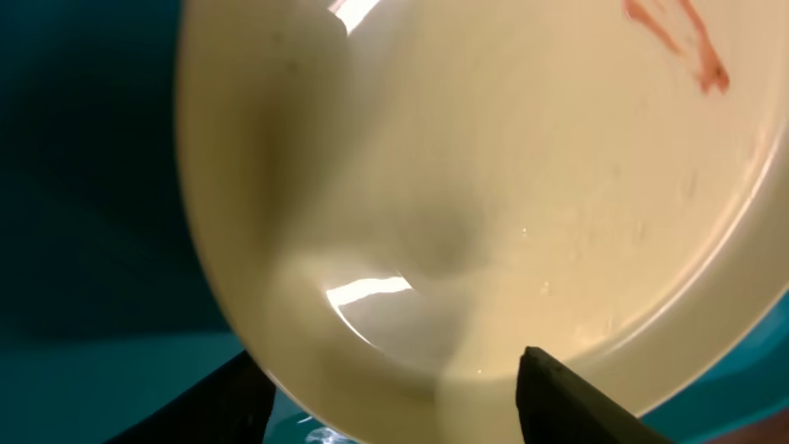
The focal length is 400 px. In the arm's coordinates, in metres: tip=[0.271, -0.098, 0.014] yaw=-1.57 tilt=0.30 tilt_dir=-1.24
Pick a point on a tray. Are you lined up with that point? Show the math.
Tray: at (74, 185)
Going straight down, the gripper lands at: (377, 325)
Offset right in the image ≈ -0.061 m
Offset up in the image ≈ 0.044 m
Image right, in the arm's axes = (cos(yaw), sin(yaw)) = (cos(-1.57), sin(-1.57)) = (0.001, -1.000)
Image up, in the arm's axes = (-sin(yaw), cos(yaw)) = (1.000, 0.001)
Move = offset right * image right + offset up * image up = -0.061 * (0.001, -1.000) + 0.044 * (1.000, 0.001) = (0.044, 0.061) m
Target = tip + move = (0.271, -0.098) + (0.044, 0.061) = (0.315, -0.037) m
Length of the move = sqrt(0.044^2 + 0.061^2) = 0.075 m
Lined up (within 0.02 m)? 0.075 >= 0.02, so no
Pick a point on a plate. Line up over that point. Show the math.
Plate: at (493, 185)
Going straight down, the gripper lands at: (377, 325)
Offset right in the image ≈ 0.032 m
Offset up in the image ≈ 0.037 m
Image right, in the arm's axes = (cos(yaw), sin(yaw)) = (cos(-1.57), sin(-1.57)) = (0.001, -1.000)
Image up, in the arm's axes = (-sin(yaw), cos(yaw)) = (1.000, 0.001)
Move = offset right * image right + offset up * image up = 0.032 * (0.001, -1.000) + 0.037 * (1.000, 0.001) = (0.037, -0.032) m
Target = tip + move = (0.271, -0.098) + (0.037, -0.032) = (0.308, -0.130) m
Length of the move = sqrt(0.037^2 + (-0.032)^2) = 0.049 m
Already lined up (within 0.02 m)? 0.049 >= 0.02, so no
